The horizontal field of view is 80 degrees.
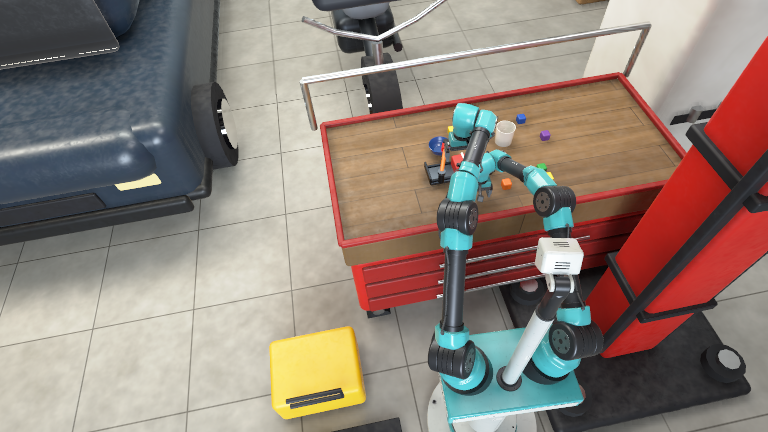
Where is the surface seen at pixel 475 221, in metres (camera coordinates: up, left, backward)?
(-0.017, -0.287, -1.437)

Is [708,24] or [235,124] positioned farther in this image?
[235,124]

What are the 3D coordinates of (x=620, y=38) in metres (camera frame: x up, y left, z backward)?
(1.081, -1.441, -2.793)

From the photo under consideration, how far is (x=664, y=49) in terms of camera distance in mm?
2451

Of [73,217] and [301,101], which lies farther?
[301,101]

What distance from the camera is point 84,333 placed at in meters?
2.74

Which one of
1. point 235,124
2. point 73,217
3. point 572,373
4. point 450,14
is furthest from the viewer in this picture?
point 450,14

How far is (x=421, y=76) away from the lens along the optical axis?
3.99 meters

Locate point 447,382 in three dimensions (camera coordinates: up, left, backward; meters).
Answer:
(-0.573, -0.218, -1.577)

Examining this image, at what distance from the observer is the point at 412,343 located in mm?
2594

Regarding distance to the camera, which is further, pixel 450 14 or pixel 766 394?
pixel 450 14

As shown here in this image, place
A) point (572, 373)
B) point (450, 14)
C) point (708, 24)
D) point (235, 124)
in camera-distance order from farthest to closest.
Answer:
point (450, 14), point (235, 124), point (708, 24), point (572, 373)

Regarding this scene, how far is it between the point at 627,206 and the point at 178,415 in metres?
2.50

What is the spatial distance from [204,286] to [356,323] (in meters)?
1.00

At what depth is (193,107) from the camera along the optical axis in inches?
117.59

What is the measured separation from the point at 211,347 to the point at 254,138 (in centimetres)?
170.1

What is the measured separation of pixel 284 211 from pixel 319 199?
257 mm

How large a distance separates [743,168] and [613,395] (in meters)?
1.42

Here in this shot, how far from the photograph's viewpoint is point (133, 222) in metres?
3.21

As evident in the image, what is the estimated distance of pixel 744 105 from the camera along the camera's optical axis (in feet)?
4.27

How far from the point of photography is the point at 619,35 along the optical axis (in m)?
2.80

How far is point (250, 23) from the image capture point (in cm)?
463.3

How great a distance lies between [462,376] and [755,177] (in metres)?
1.01
